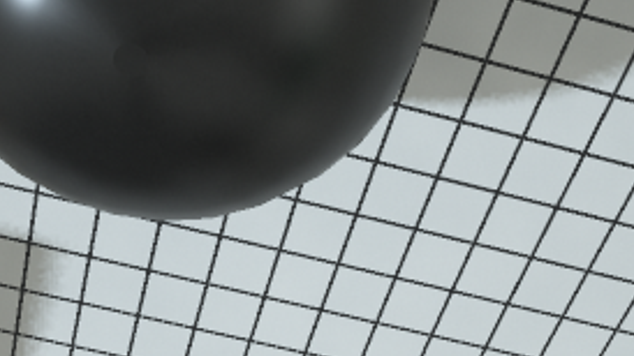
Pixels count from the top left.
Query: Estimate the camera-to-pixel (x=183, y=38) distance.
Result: 0.090 m.
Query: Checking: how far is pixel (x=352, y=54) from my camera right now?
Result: 0.100 m.
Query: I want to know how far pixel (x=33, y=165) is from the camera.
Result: 0.105 m.
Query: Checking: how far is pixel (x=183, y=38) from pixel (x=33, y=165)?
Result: 0.027 m.
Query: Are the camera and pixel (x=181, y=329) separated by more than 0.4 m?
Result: No.
